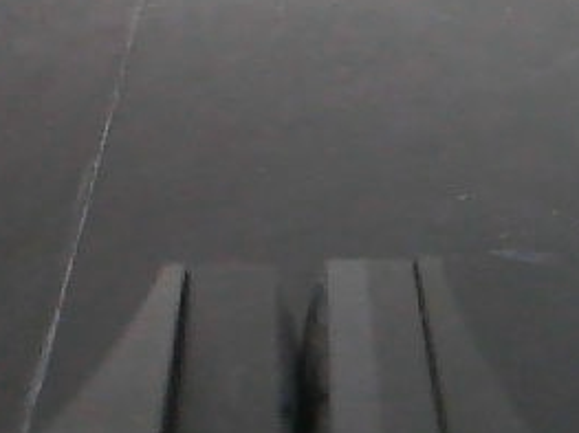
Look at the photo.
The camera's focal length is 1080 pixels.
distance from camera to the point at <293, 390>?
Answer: Roughly 9.6 cm.
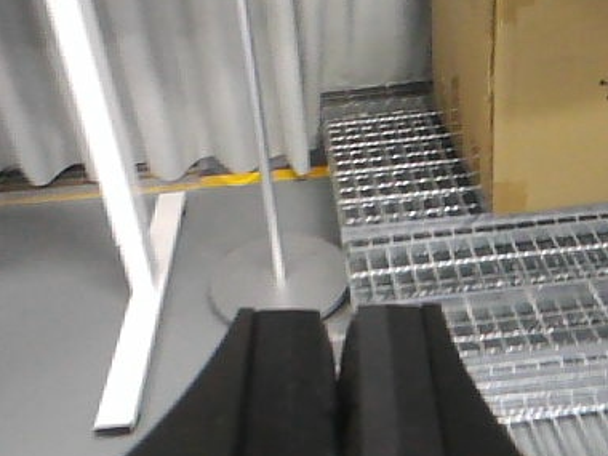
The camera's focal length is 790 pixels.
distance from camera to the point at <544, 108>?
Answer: Roughly 119.6 cm.
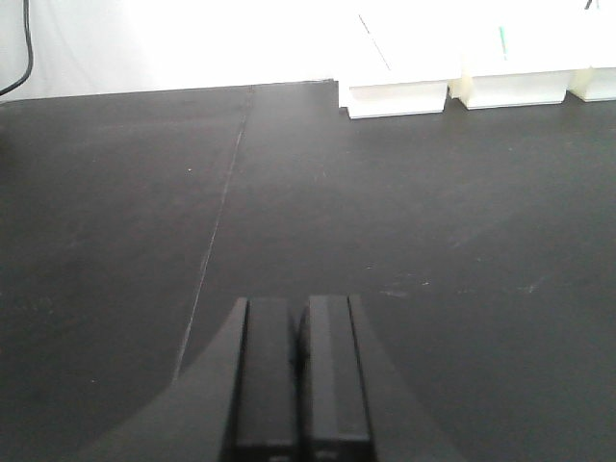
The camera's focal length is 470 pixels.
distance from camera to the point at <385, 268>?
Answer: Roughly 37.4 cm.
